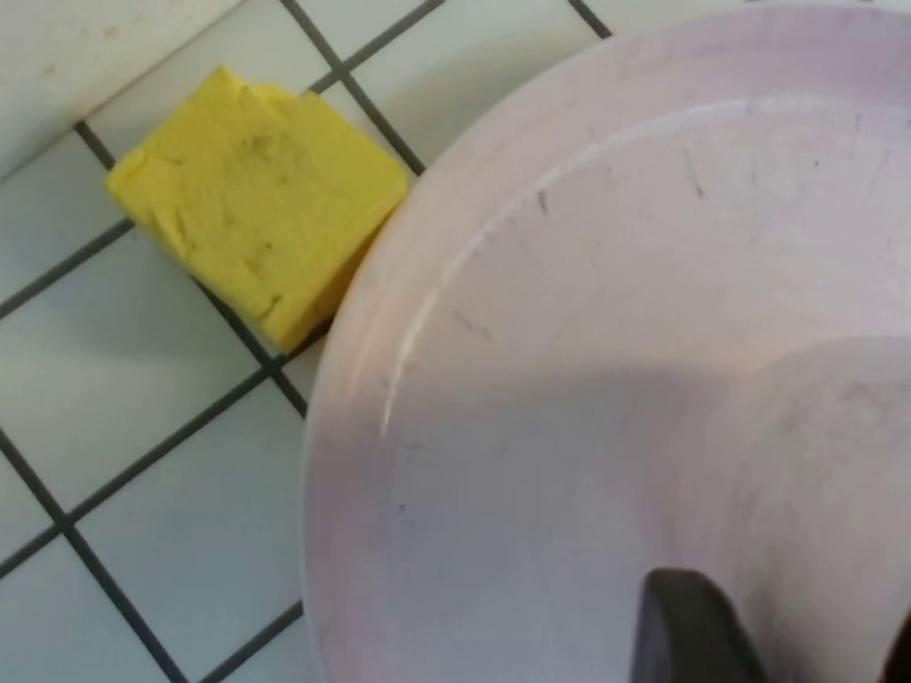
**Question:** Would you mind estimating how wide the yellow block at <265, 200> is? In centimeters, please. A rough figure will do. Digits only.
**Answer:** 4

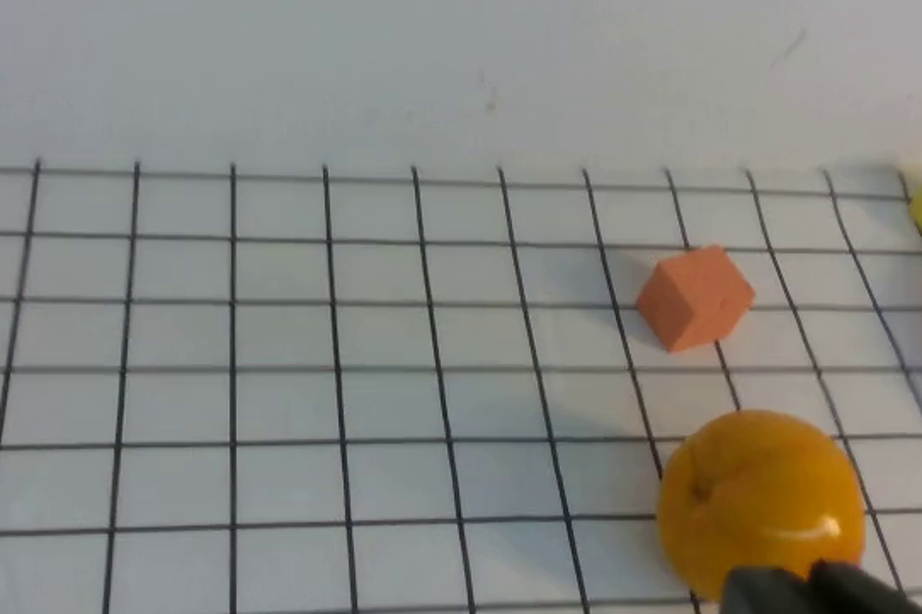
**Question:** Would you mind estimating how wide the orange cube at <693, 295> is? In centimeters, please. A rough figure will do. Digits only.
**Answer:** 5

